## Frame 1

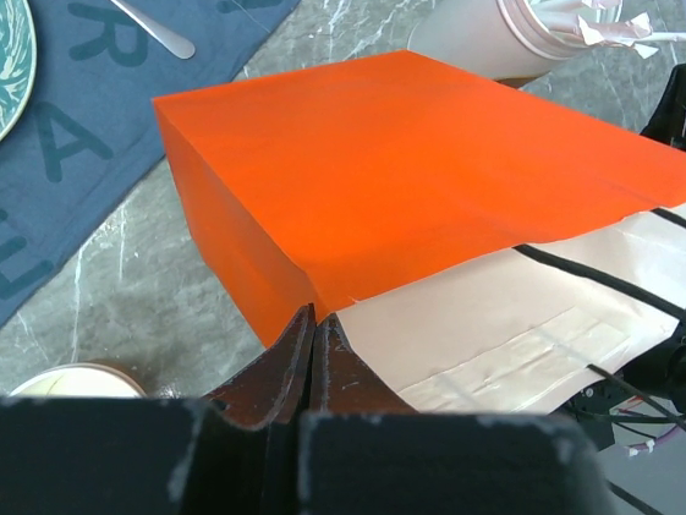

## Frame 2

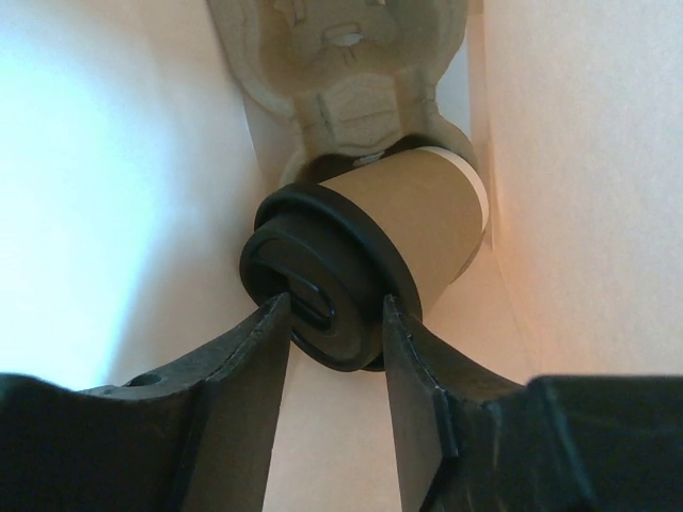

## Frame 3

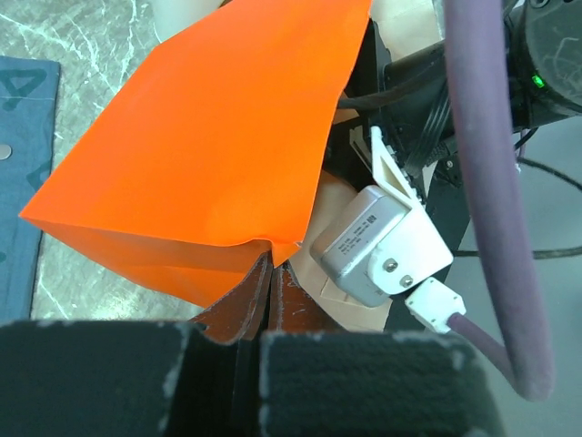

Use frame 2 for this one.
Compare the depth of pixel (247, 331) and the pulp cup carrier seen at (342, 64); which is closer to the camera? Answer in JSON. {"result": "pixel (247, 331)"}
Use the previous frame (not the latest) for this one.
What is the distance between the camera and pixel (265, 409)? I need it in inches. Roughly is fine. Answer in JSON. {"result_in": 4}
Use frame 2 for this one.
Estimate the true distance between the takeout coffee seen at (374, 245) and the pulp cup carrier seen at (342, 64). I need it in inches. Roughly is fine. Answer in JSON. {"result_in": 4}
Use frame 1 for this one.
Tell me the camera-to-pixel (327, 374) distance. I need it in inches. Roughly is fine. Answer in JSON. {"result_in": 4}
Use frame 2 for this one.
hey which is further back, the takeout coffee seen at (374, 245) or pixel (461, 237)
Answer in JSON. {"result": "pixel (461, 237)"}
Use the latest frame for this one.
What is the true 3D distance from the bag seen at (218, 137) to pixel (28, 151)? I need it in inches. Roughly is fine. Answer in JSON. {"result_in": 12}
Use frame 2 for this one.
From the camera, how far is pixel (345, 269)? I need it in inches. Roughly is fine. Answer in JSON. {"result_in": 6}
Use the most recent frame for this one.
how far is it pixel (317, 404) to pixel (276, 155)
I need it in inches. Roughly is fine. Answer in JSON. {"result_in": 5}
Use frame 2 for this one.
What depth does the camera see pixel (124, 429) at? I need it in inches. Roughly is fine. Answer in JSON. {"result_in": 2}
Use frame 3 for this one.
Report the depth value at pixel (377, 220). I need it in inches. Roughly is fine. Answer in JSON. {"result_in": 6}
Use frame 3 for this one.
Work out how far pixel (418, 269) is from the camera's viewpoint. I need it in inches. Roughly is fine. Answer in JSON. {"result_in": 6}
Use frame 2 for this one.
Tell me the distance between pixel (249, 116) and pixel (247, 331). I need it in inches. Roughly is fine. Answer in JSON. {"result_in": 6}
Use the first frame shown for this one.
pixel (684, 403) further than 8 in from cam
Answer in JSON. {"result": true}
